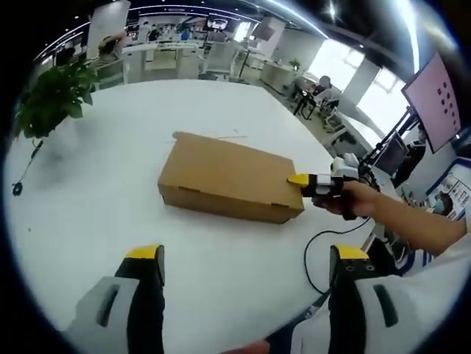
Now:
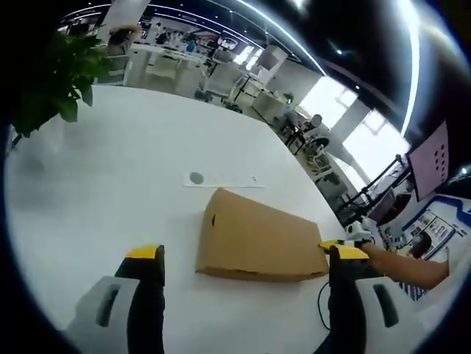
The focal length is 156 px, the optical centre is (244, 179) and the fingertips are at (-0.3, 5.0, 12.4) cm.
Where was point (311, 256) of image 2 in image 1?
[280, 188]
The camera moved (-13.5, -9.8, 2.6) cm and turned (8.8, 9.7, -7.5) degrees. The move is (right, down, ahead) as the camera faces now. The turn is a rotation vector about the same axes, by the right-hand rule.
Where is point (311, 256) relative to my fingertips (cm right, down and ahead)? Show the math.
Same point in image 1: (280, 188)
Lens distortion: too large to triangulate
Estimated depth: about 29.6 cm
Right of the camera: about 15.1 cm
Down from the camera: about 17.2 cm
From the fingertips = (right, down, depth) - fingertips = (15.1, 17.2, 29.6) - (-0.3, 5.0, 12.4) = (15.4, 12.2, 17.2) cm
Would closing now pinch that exact spot? no
